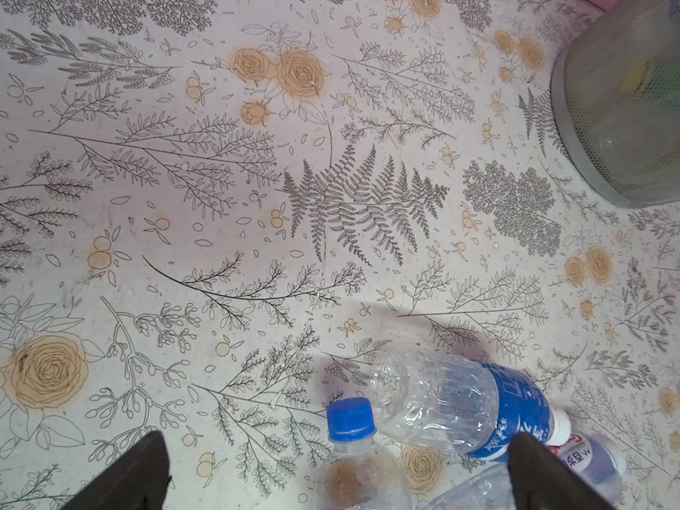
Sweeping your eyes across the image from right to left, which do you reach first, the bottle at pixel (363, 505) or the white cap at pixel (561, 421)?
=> The white cap.
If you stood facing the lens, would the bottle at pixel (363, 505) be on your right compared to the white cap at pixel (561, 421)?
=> Yes.
